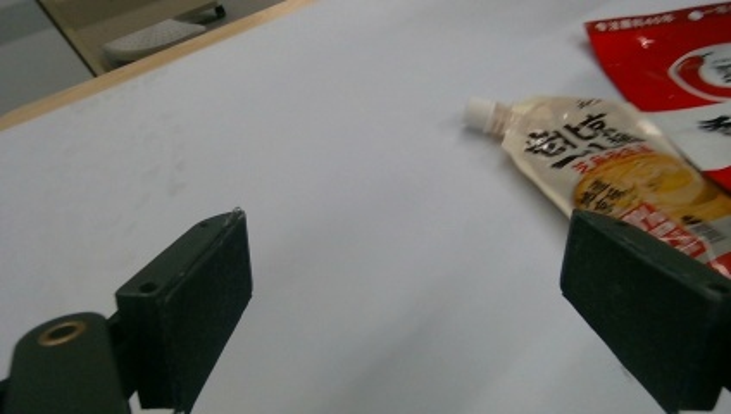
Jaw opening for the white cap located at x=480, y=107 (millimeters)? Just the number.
18
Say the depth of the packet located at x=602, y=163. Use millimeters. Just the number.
193
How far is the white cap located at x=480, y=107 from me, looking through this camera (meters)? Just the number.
0.232
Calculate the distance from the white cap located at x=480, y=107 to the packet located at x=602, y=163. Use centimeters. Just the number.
7.6
